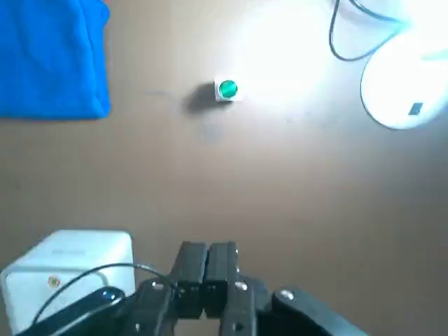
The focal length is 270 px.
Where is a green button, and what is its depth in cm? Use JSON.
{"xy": [227, 87], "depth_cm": 33.4}
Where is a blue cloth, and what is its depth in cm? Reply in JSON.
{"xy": [52, 47], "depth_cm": 36.7}
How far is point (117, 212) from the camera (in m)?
0.470
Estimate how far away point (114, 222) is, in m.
0.475
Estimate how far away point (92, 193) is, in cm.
45.9
